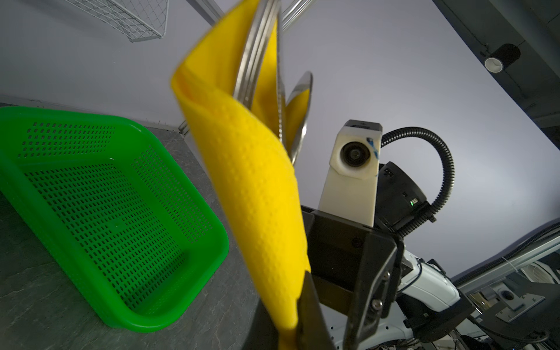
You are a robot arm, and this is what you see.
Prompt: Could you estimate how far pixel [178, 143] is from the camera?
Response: 28.8 inches.

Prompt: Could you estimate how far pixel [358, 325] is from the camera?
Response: 3.9 inches.

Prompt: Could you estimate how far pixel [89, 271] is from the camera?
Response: 9.5 inches.

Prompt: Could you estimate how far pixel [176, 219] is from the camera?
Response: 19.0 inches.

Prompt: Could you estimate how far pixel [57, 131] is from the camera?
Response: 13.0 inches.

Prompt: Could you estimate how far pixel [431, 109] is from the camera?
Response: 25.5 inches.

